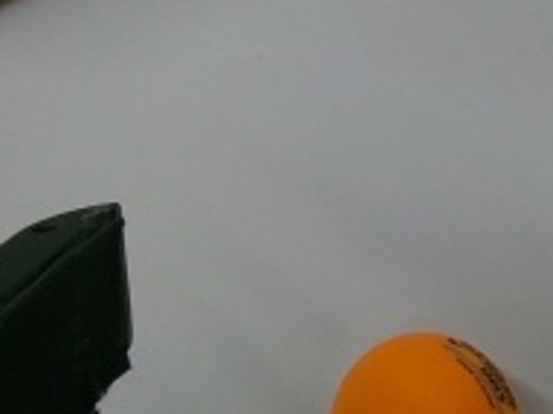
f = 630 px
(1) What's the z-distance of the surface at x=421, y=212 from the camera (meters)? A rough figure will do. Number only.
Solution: 0.19
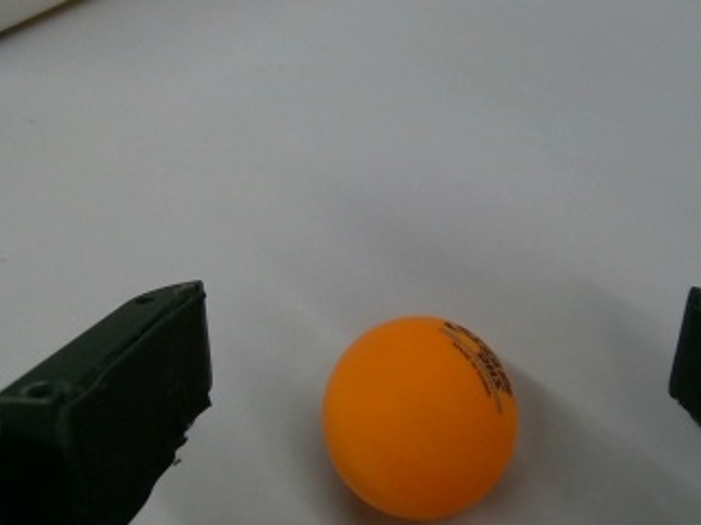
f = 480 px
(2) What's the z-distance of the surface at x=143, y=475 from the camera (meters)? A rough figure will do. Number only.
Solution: 0.07
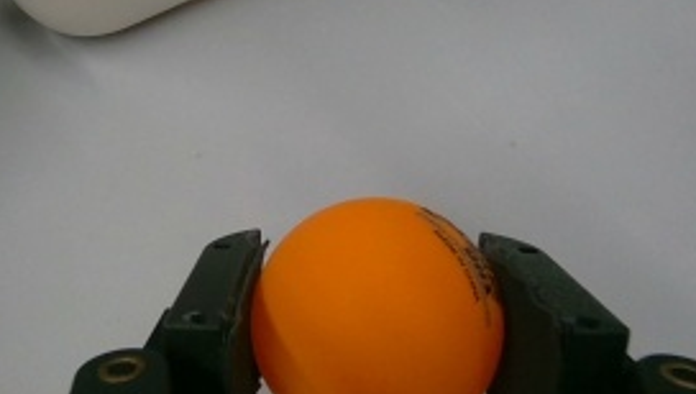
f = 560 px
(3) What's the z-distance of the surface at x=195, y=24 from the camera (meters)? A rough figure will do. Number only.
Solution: 0.23
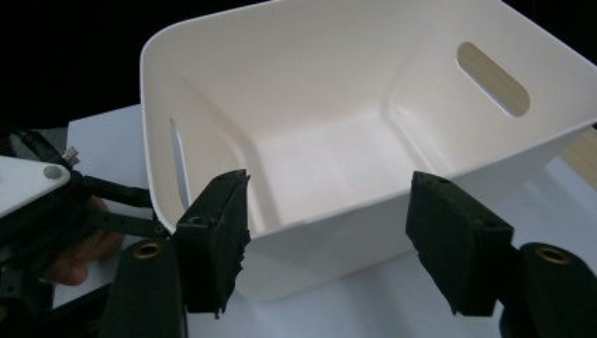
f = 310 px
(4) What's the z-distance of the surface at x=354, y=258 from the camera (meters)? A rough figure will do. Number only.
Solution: 0.20
